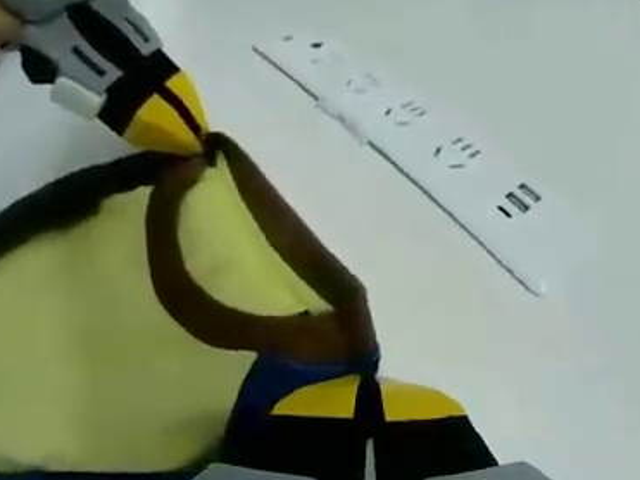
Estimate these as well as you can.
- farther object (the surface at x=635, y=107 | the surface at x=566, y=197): surface at x=635, y=107
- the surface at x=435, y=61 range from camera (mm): 235
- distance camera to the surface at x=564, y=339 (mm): 117
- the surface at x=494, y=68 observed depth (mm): 222
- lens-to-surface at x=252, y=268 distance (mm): 158
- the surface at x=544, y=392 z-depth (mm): 109
